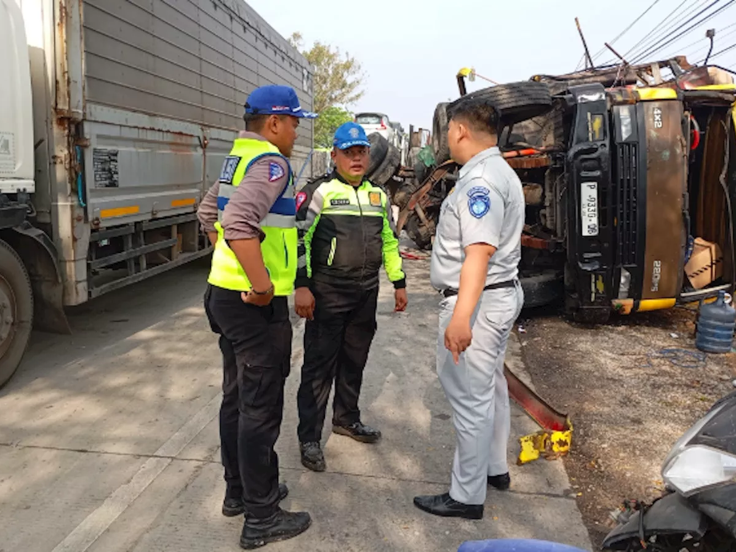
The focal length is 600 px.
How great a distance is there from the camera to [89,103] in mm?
4700

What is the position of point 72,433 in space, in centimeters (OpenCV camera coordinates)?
(-175, 94, 356)

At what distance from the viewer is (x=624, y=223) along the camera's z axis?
5377 millimetres

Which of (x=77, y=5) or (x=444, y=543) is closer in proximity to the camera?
(x=444, y=543)

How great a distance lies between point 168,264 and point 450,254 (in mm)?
4615

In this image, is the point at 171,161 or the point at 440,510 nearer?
the point at 440,510

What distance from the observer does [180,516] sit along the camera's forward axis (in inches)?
108

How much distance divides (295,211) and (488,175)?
861 mm

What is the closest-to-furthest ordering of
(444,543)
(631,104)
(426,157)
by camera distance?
(444,543)
(631,104)
(426,157)

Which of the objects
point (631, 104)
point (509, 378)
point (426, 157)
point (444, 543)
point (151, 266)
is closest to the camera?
point (444, 543)

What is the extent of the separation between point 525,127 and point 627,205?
249 cm

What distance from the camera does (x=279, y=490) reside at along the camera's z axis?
278cm

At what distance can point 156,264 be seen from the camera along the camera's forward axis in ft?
21.2

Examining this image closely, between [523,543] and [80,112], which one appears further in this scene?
[80,112]

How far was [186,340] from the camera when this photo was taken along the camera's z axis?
18.1ft

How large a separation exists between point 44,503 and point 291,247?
5.60 feet

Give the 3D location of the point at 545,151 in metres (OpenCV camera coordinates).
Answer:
(1.76, -1.24, 5.89)

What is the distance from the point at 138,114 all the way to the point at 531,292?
4.14 m

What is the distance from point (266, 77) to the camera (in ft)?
32.1

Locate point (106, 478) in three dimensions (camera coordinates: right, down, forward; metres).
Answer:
(-1.34, 1.03, 3.06)

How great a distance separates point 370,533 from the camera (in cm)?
263

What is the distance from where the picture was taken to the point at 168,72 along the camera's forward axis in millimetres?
6242

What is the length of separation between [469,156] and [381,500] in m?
1.69
